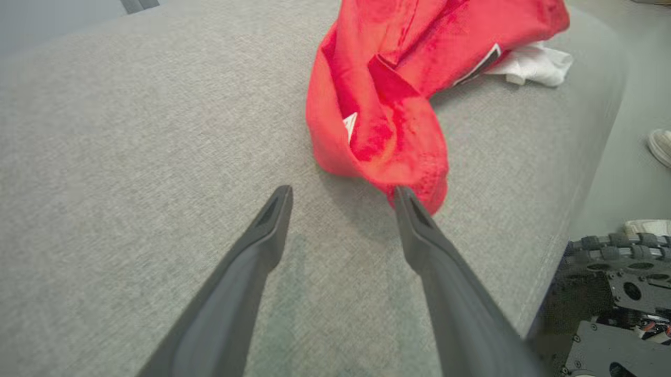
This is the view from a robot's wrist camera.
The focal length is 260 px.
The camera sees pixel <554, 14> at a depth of 20 cm.
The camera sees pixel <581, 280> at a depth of 32 cm.
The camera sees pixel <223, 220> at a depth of 13 cm.
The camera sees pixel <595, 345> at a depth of 26 cm.
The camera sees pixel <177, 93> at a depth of 18 cm.
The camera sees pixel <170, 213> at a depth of 13 cm.
